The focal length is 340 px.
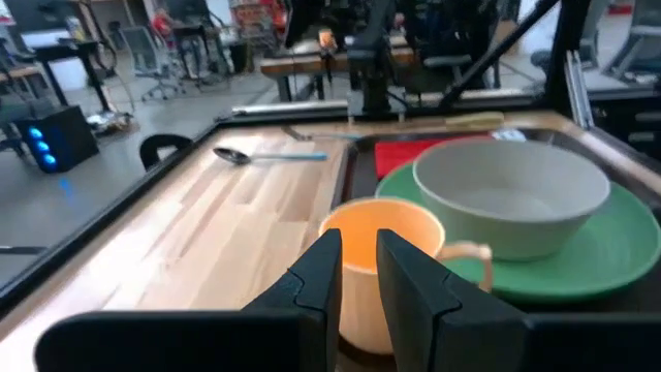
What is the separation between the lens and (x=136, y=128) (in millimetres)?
3975

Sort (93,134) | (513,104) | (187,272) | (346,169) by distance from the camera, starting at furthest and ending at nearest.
(93,134), (513,104), (346,169), (187,272)

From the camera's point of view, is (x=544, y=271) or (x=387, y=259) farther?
(x=544, y=271)

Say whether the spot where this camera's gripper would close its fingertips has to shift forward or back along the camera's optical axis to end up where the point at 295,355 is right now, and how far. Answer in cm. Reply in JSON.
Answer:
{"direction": "back", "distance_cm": 7.1}

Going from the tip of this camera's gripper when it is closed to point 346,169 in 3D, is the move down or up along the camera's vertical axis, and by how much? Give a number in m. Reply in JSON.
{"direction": "up", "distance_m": 0.048}

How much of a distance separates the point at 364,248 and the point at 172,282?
204 mm

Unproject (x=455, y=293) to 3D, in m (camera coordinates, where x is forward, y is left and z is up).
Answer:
(0.065, -0.024, -0.020)

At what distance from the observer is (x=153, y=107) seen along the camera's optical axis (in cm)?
478.2

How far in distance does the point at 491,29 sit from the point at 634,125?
59.22 inches

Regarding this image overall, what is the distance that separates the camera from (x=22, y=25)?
10.058ft

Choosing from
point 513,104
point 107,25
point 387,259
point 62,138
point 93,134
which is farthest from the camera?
point 107,25

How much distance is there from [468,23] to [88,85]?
15.558 ft

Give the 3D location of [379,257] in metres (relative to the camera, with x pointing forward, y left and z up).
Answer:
(0.096, -0.013, -0.020)

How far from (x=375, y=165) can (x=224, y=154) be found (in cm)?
26.3

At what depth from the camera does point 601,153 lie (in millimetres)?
500

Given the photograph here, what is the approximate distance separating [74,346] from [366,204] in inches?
9.14

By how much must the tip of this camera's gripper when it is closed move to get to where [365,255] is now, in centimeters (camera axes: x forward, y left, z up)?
(15.9, -1.6, -3.4)

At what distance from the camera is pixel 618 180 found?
0.40 metres

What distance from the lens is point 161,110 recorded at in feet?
15.12

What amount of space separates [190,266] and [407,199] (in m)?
0.26

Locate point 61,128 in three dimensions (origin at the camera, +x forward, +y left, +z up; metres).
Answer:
(2.972, 2.437, 0.544)

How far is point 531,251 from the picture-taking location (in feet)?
0.93

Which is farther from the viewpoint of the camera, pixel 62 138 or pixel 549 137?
pixel 62 138

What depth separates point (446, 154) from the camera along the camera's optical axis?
0.39 m

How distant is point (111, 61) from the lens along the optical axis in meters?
4.82

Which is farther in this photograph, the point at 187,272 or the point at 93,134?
the point at 93,134

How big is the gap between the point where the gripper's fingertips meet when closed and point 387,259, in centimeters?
2.1
